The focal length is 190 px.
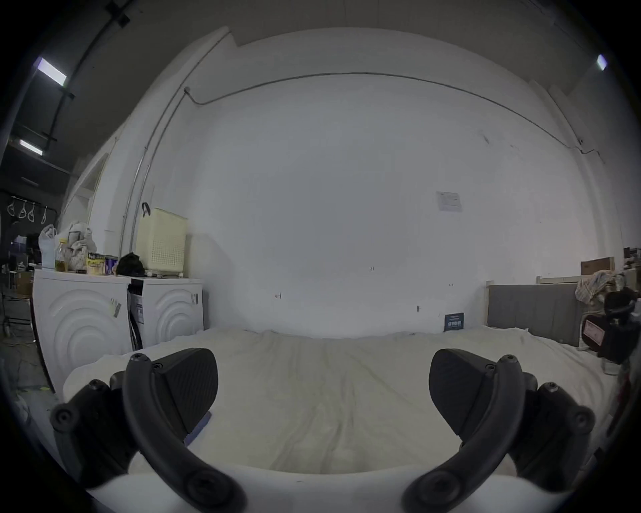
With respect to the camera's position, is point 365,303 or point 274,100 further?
point 274,100

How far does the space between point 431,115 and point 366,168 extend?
106.3cm

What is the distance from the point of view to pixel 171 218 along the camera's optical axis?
45.13 inches

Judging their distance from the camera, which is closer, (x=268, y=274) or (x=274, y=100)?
(x=268, y=274)

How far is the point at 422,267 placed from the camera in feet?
3.958

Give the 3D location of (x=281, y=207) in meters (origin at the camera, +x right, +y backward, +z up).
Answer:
(-0.298, -1.373, 0.374)

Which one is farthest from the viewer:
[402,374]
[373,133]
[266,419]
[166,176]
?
[166,176]

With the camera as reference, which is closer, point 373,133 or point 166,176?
point 373,133

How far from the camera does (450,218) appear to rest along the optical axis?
1.220 m

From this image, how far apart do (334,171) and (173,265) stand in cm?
144.7

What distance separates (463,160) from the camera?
1.255m

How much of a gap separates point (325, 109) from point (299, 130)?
0.364 metres

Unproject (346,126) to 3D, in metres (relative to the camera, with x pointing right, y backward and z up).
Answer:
(0.218, -1.403, 1.148)

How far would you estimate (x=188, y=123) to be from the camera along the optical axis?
167.6cm

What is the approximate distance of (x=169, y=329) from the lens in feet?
2.817

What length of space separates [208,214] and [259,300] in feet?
2.921

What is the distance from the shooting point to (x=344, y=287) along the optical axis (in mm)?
1251

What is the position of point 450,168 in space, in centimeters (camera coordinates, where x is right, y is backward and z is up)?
(110.1, -126.1, 75.5)

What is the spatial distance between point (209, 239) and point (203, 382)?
1.639m

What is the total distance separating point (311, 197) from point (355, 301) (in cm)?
80.3

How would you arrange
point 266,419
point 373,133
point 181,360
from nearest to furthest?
point 181,360 → point 266,419 → point 373,133

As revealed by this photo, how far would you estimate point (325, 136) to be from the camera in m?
1.407

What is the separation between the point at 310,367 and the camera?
0.702 meters
